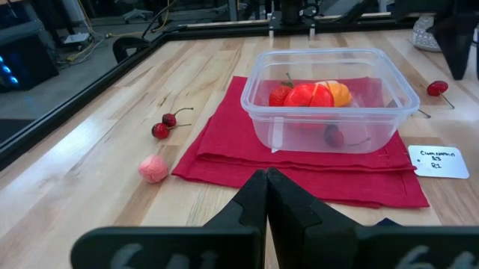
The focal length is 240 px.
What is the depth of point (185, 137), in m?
0.340
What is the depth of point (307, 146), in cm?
27.8
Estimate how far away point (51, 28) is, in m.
3.487
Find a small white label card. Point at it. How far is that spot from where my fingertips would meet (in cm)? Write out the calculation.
Where the fingertips would meet: at (264, 179), depth: about 11.0 cm
Small white label card: at (438, 161), depth: about 25.8 cm
Forward = object depth - fingertip depth = 25.8 - 11.0 = 14.8 cm
Right of the fingertips: about 20.1 cm
Down from the fingertips: about 0.7 cm
Straight-line distance = sqrt(forward^2 + right^2 + down^2) = sqrt(14.8^2 + 20.1^2 + 0.7^2) = 25.0 cm
